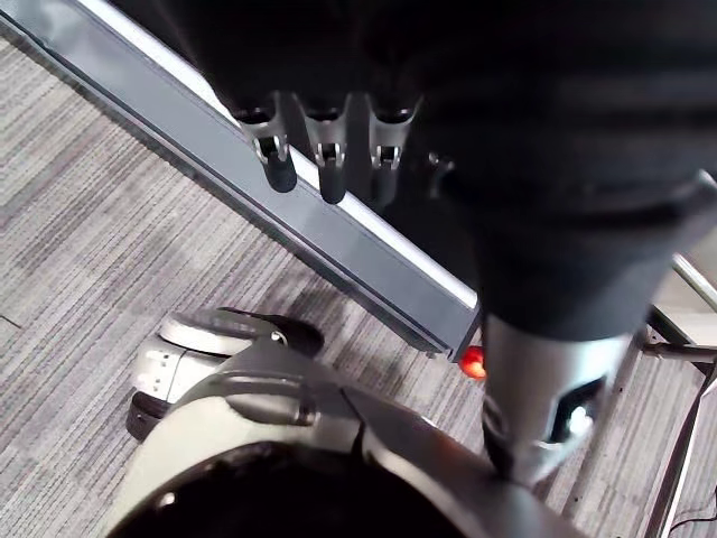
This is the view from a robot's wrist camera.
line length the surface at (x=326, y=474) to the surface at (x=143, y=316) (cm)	54.8
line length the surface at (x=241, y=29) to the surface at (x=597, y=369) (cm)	10.7
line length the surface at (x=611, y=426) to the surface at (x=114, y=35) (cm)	109.0
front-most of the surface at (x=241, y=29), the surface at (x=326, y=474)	surface at (x=241, y=29)
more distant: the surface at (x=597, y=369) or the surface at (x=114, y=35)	surface at (x=114, y=35)
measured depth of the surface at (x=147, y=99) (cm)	44.2
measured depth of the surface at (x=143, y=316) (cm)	53.0
